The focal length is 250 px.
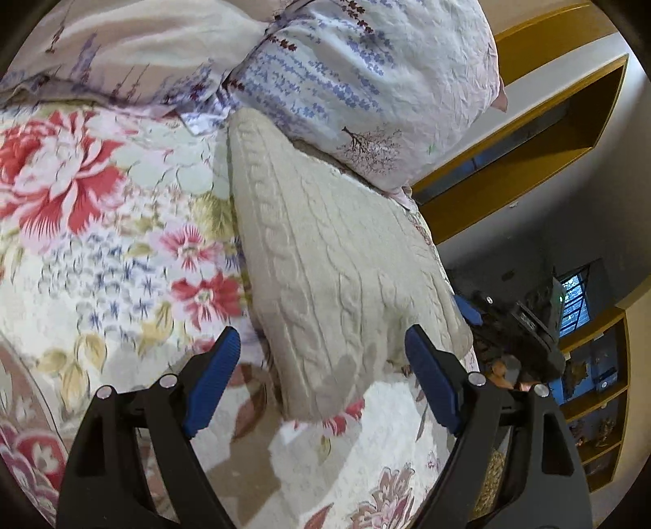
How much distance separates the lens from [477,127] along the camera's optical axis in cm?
53.9

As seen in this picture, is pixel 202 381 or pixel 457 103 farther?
pixel 457 103

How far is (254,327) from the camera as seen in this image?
0.143 m

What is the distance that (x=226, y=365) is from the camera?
90mm

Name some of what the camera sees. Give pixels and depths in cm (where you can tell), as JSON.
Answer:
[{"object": "cream cable-knit garment", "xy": [326, 261]}, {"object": "wood-trimmed wall", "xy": [509, 163], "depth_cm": 122.4}, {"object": "floral bedspread", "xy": [102, 252]}]

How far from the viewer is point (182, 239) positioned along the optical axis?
5.21 inches

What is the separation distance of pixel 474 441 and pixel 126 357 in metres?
0.134

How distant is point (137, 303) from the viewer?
0.315ft

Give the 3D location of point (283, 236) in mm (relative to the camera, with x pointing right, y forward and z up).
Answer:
(-23, 140, 17)

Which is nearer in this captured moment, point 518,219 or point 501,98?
point 501,98

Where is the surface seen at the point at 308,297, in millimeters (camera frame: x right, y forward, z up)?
(-8, 129, -16)

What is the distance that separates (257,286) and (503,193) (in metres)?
1.749

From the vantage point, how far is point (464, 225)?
4.897ft

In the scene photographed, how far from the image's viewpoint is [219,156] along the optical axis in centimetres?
18.3

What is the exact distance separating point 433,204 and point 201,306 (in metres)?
1.776

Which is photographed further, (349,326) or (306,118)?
(306,118)

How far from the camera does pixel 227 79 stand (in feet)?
0.656

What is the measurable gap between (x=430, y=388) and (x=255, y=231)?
0.398 feet
